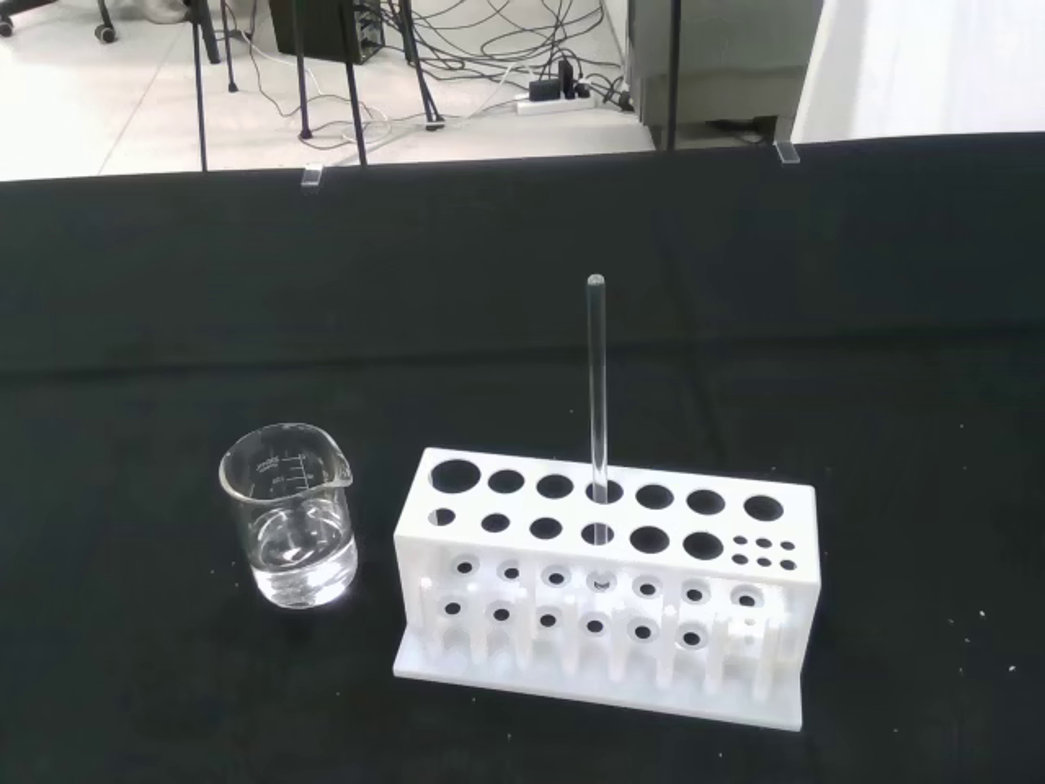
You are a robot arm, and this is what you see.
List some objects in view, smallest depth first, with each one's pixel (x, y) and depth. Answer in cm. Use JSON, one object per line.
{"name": "glass stirring rod", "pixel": [595, 286], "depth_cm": 44.1}
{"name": "white test tube rack", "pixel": [693, 595], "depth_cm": 53.4}
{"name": "glass beaker", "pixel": [286, 484], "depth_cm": 62.8}
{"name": "white power strip", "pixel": [524, 106], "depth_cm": 286.2}
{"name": "black power adapter", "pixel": [567, 80], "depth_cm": 289.5}

